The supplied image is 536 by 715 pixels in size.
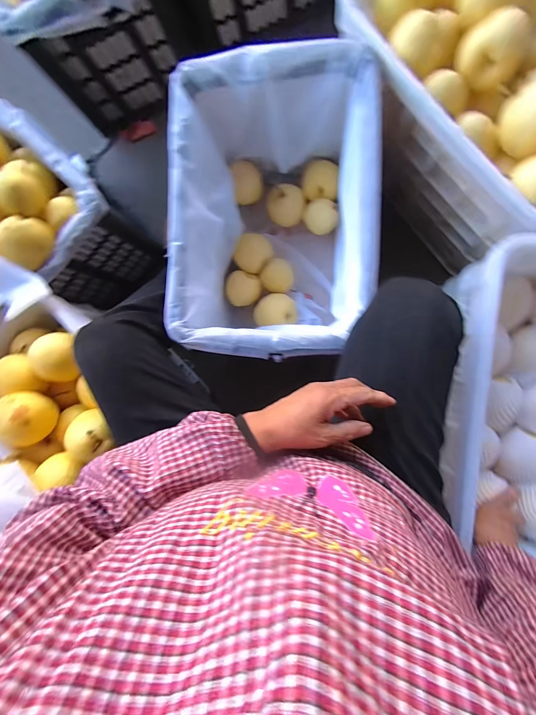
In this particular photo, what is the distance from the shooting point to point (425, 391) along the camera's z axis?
369 millimetres

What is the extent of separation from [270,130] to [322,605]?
28.56 inches

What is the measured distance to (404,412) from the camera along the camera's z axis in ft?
1.204

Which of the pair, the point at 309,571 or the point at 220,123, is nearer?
the point at 309,571

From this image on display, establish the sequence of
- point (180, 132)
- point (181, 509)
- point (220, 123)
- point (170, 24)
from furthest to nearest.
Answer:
point (170, 24) > point (220, 123) > point (180, 132) > point (181, 509)

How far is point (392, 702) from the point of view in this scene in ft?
0.362

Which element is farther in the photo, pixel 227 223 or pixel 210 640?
pixel 227 223

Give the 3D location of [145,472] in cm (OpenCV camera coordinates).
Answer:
(-11.2, 10.5, 27.0)

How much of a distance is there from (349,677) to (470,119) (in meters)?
0.689

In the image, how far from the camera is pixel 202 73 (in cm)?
51.5

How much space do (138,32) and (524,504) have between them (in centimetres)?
124.4

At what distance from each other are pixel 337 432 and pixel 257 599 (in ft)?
0.661

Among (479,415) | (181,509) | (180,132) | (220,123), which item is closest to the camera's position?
(181,509)

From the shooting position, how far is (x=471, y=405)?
45.2cm

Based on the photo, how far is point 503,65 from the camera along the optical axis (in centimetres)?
44.7

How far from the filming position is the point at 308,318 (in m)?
0.733

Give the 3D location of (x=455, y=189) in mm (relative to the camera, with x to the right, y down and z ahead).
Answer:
(328, -294, 518)

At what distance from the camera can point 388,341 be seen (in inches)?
15.10

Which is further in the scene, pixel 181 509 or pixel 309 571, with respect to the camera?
pixel 181 509

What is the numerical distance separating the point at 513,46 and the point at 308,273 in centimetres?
46.1

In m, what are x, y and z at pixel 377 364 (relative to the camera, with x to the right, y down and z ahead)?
(0.145, 0.009, 0.391)

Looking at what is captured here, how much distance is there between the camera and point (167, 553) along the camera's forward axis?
0.176 m

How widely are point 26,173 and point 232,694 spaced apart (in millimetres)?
784
